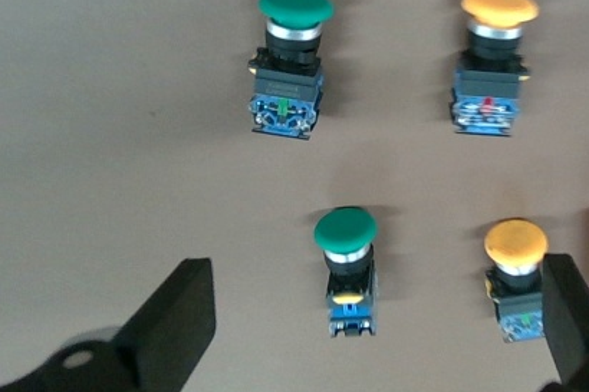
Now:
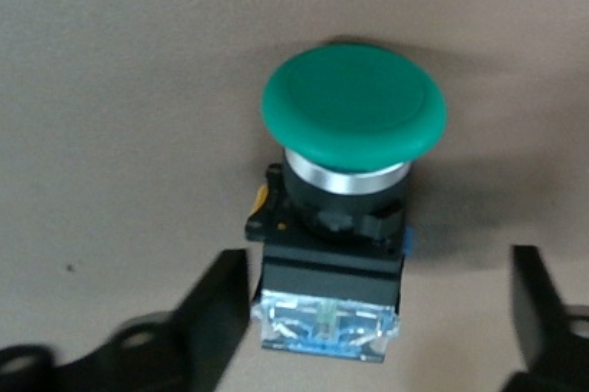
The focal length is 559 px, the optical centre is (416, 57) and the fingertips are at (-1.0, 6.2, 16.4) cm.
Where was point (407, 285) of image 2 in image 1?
[323, 123]
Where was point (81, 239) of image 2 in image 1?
[159, 95]
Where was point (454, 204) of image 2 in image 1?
[346, 81]
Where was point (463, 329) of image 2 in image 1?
[355, 154]
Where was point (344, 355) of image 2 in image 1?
[290, 135]
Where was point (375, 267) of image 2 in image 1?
[305, 82]
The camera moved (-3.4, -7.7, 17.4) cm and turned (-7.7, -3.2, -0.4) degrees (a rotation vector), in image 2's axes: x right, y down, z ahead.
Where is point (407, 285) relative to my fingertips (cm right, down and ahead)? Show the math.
Same point in image 1: (323, 123)
Lens distortion: small
With the camera's turn undone = (323, 123) rotated by (7.7, 3.2, 0.4) degrees = (355, 47)
Disparity in y = 47 - 285 = -238 px
Pixels from centre = 47 - 57 = -10 px
Depth = (focal length * move down - pixels from centre * move ahead) / disparity = (559 * (-7.7) - (-10) * 17.4) / (-238) = (-4304.3 - (-174)) / (-238) = -4130.3 / (-238) = 17.4 cm
Right of the camera = (x - centre x) * depth / focal length = (407 - 416) * 17.4 / 559 = -0.3 cm
Down from the camera = (y - centre y) * depth / focal length = (285 - 57) * 17.4 / 559 = 7.1 cm
From the fingertips = (right, down, depth) - fingertips = (-0.3, 7.1, 17.4) - (-1.0, 6.2, 16.4) = (0.7, 0.9, 1.0) cm
Between the fingers? maybe
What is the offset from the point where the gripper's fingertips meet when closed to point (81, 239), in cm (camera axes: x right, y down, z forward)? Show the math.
Same point in image 1: (159, 95)
Lens distortion: small
With the camera's turn undone = (159, 95) rotated by (7.7, 3.2, 0.4) degrees = (196, 18)
Disparity in y = 18 - 239 = -221 px
Pixels from centre = 18 - 57 = -39 px
Depth = (focal length * move down - pixels from centre * move ahead) / disparity = (559 * (-7.7) - (-39) * 17.4) / (-221) = (-4304.3 - (-678.6)) / (-221) = -3625.7 / (-221) = 16.4 cm
Right of the camera: about -10.0 cm
Down from the camera: about 5.4 cm
From the fingertips = (right, down, depth) - fingertips = (-10.0, 5.4, 16.4) - (-1.0, 6.2, 16.4) = (-9.0, -0.8, 0.0) cm
Between the fingers? no
